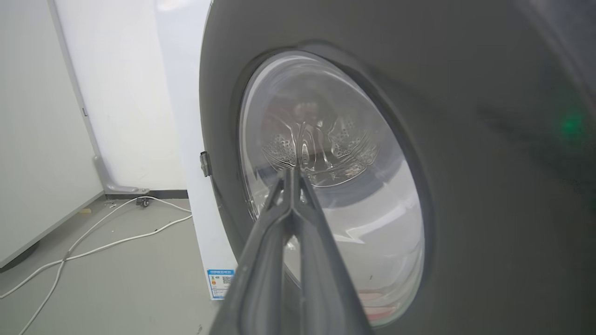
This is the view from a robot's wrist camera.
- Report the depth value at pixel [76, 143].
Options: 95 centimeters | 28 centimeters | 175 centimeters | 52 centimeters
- 95 centimeters
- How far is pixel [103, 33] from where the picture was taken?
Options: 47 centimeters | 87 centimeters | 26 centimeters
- 87 centimeters
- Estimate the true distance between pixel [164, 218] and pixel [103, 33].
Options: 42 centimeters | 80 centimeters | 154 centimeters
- 80 centimeters
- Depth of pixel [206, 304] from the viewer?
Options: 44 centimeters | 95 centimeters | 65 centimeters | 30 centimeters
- 65 centimeters
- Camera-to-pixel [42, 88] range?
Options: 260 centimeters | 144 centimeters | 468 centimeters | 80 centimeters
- 80 centimeters
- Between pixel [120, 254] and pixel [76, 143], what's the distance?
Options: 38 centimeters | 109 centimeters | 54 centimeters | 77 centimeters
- 54 centimeters
